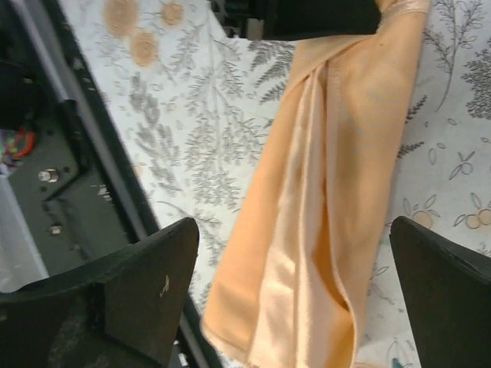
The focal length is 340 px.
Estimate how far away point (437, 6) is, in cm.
20.4
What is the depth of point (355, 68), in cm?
21.1
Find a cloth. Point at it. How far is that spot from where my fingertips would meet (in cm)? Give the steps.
Where the fingertips would meet: pixel (293, 224), depth: about 14.9 cm
Cloth: pixel (284, 318), depth: about 21.9 cm
Forward = object depth - fingertip depth = 21.9 - 14.9 = 7.0 cm
Right of the fingertips: about -0.7 cm
Down from the fingertips: about 6.9 cm
Total distance = sqrt(forward^2 + right^2 + down^2) = sqrt(7.0^2 + (-0.7)^2 + 6.9^2) = 9.9 cm
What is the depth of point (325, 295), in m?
0.199
